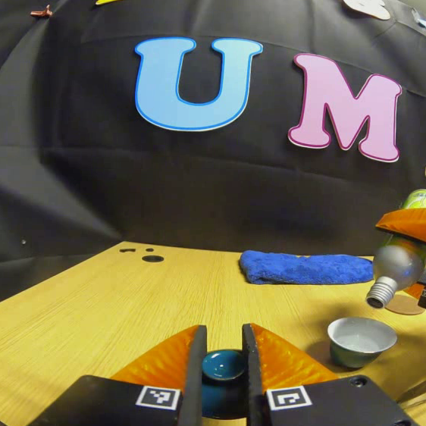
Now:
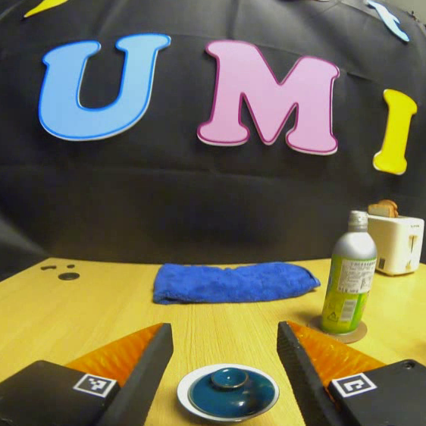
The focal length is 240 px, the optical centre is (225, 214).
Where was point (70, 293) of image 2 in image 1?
[164, 274]
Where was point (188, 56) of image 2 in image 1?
[276, 63]
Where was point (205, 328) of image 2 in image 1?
[299, 306]
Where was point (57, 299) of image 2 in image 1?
[153, 279]
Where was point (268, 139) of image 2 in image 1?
[345, 145]
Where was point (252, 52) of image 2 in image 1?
[333, 67]
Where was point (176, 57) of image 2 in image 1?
[266, 64]
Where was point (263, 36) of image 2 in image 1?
[339, 52]
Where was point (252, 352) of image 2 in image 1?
hidden
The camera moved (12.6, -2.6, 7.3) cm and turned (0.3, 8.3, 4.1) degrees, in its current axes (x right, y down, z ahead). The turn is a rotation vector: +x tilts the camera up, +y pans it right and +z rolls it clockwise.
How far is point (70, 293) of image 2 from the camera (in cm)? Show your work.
Match in image 1: (164, 274)
Lens distortion: too large to triangulate
Depth ~ 39.9 cm
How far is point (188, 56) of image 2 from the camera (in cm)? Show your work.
Match in image 1: (276, 63)
Lens distortion: too large to triangulate
Depth ~ 47.2 cm
